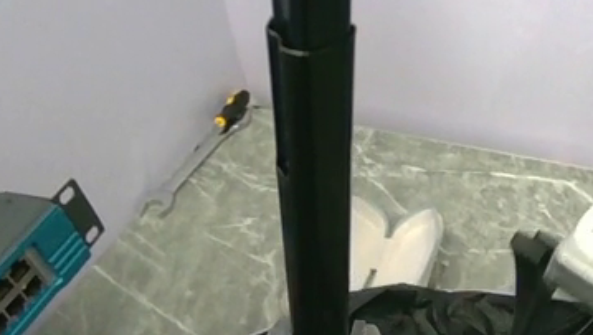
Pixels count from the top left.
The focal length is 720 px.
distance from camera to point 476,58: 87 centimeters.
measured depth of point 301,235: 8 centimeters.
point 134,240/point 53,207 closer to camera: Point 53,207.
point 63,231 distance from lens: 42 centimeters.
